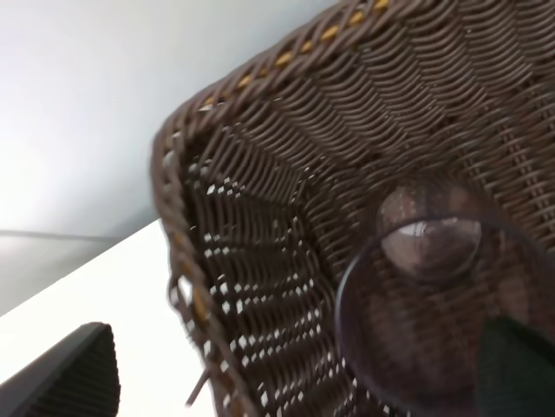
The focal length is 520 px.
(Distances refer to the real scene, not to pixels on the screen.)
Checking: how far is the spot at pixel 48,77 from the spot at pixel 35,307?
20.1 cm
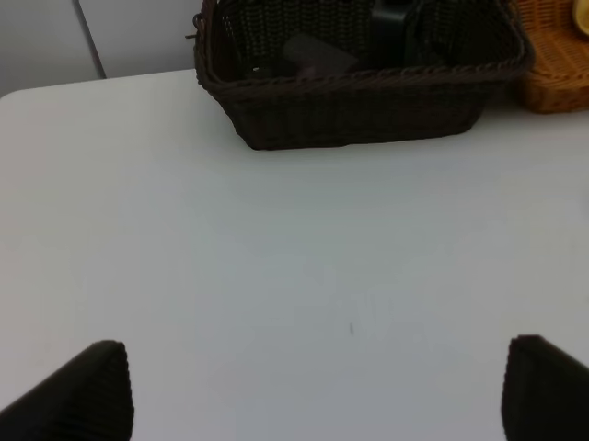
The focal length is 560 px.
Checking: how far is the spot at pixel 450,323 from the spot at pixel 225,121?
31.2 cm
